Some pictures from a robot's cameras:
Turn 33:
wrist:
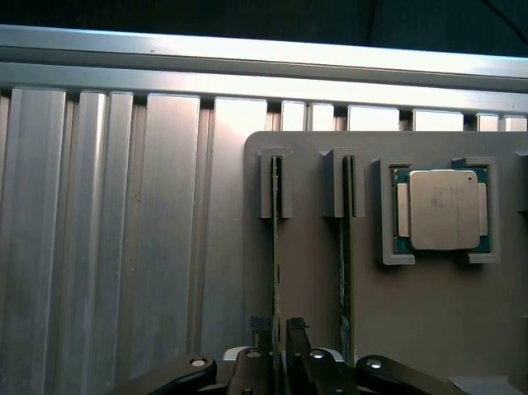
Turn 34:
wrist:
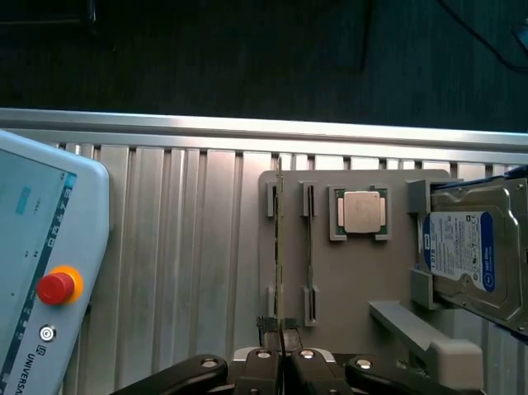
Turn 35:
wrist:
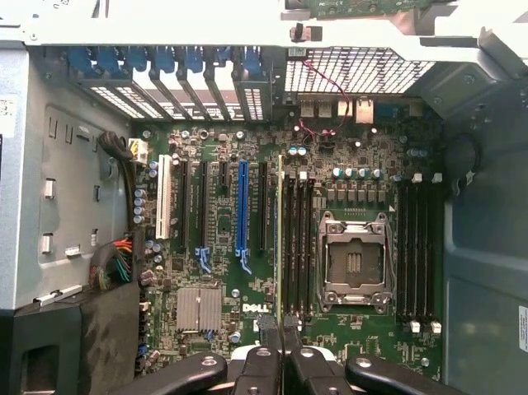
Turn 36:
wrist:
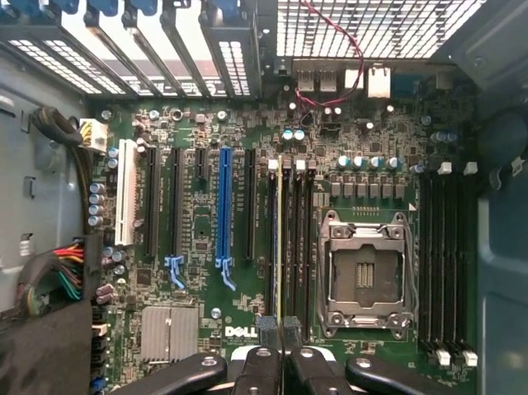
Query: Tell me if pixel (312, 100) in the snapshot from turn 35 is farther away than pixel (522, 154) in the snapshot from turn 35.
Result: Yes.
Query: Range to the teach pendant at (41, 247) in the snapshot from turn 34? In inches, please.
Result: 12.6
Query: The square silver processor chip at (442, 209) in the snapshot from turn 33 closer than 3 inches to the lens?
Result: No.
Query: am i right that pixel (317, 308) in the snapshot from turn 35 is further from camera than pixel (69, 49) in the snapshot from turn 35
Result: Yes.
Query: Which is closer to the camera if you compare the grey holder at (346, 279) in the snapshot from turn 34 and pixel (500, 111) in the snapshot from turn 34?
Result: grey holder at (346, 279) in the snapshot from turn 34
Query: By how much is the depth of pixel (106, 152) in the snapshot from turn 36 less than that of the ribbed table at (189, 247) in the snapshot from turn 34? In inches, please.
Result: 3.1
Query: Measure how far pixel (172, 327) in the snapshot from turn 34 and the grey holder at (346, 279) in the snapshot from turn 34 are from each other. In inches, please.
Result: 7.6
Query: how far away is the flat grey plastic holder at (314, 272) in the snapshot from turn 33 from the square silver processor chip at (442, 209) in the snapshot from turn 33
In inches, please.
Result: 3.0
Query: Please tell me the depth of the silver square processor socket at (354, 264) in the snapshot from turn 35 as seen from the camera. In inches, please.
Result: 13.1
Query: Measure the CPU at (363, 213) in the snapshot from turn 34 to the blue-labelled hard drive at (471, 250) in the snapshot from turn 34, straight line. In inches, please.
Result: 4.2
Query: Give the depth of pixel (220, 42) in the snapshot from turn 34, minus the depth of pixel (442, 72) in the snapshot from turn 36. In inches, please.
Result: 39.1
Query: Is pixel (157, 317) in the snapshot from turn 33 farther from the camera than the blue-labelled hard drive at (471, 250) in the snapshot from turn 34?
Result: No.
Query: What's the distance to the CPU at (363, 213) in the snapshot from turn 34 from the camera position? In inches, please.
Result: 13.2
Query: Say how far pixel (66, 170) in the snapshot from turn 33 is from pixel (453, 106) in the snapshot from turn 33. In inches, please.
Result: 9.3
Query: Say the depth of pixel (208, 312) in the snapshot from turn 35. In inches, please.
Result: 12.9
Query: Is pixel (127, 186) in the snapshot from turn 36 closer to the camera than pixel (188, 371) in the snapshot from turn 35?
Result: No.
